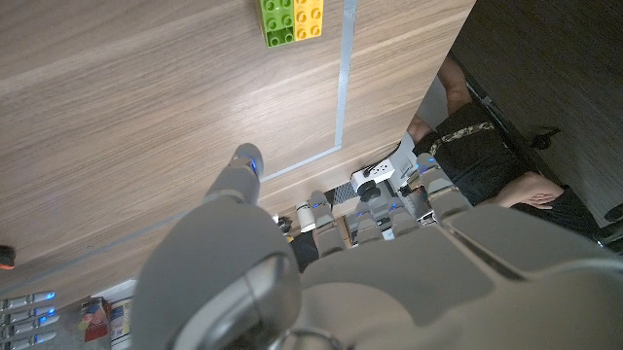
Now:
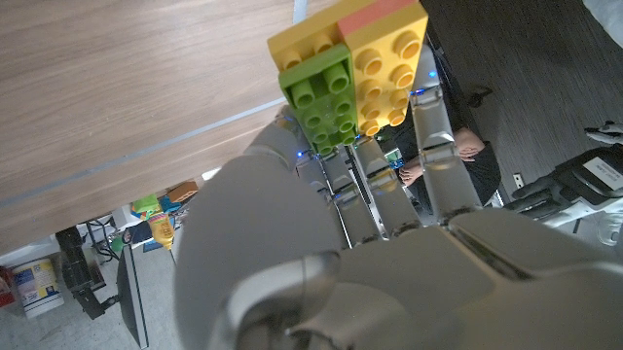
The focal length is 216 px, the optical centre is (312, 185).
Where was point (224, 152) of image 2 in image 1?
[280, 199]
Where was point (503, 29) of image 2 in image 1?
[557, 70]
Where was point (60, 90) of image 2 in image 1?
[185, 150]
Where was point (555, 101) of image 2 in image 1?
out of view
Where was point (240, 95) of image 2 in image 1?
[297, 148]
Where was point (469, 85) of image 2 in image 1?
[529, 126]
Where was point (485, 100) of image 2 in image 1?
[553, 140]
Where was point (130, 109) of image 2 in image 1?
[221, 162]
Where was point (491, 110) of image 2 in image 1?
[564, 150]
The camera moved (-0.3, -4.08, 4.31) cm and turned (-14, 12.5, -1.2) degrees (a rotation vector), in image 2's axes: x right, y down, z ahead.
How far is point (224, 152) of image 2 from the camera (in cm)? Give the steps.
In image 1: (280, 199)
Lens distortion: small
Corrected for the turn = (280, 199) rotated by (14, -12.5, 1.2) degrees = (229, 144)
Parallax in y = 144 - 152 = -8 px, too small to triangulate
Depth ≈ 59.9 cm
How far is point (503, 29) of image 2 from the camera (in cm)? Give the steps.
In image 1: (557, 70)
Lens distortion: small, but non-square pixels can throw off triangulation
Depth ≈ 128.4 cm
